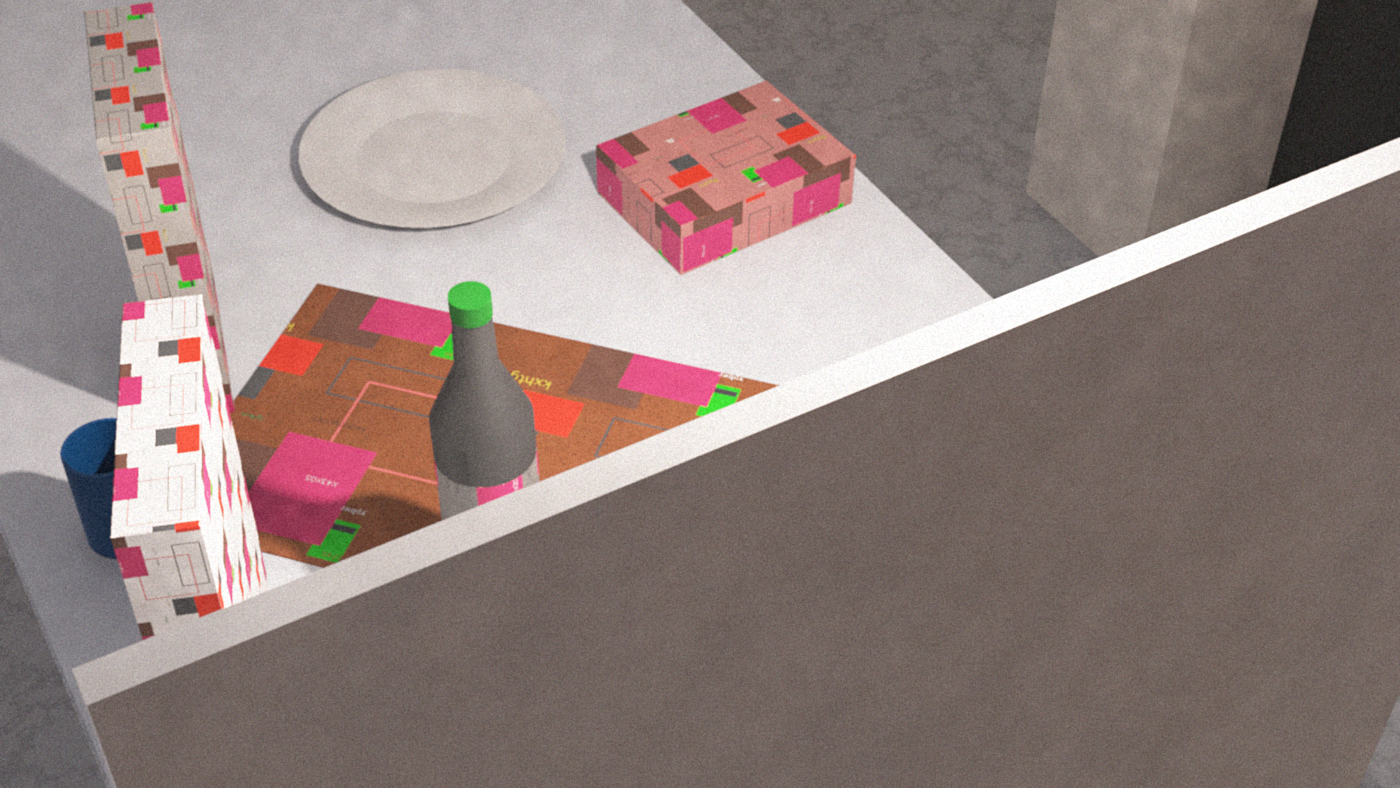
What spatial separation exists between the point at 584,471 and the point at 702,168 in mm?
1013

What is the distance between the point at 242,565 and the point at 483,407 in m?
0.21

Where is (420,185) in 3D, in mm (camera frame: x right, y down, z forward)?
(-276, -206, 1856)

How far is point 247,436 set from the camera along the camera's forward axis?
1606mm

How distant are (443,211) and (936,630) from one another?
0.93 meters

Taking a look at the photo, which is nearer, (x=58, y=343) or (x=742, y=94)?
(x=58, y=343)

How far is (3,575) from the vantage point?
2.53 m

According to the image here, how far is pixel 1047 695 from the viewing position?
1.13 meters

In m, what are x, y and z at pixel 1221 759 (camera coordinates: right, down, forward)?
(0.372, 0.261, 1.342)

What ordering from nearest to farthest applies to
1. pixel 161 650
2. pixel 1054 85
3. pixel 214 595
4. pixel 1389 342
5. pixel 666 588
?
pixel 161 650 < pixel 666 588 < pixel 1389 342 < pixel 214 595 < pixel 1054 85

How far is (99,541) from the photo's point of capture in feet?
4.90

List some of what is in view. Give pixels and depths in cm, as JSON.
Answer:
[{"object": "box", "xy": [149, 164], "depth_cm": 143.5}]

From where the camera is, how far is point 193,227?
1.50 metres

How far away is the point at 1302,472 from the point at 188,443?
68.6cm

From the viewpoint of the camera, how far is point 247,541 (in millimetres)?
1385

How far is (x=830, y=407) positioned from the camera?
2.763 feet

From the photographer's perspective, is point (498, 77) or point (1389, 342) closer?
point (1389, 342)

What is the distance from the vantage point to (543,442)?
1604 millimetres
